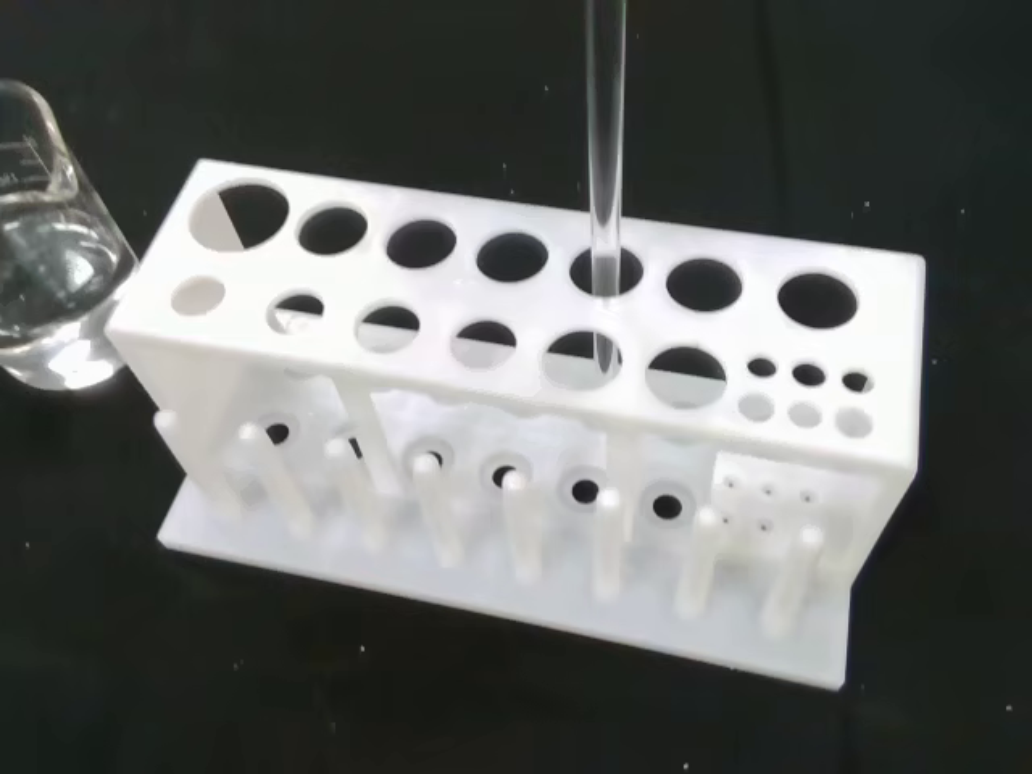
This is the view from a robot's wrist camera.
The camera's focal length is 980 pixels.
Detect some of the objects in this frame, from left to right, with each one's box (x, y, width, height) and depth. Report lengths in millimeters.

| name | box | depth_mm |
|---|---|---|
| glass beaker | [0, 79, 137, 311] | 340 |
| white test tube rack | [108, 161, 816, 528] | 333 |

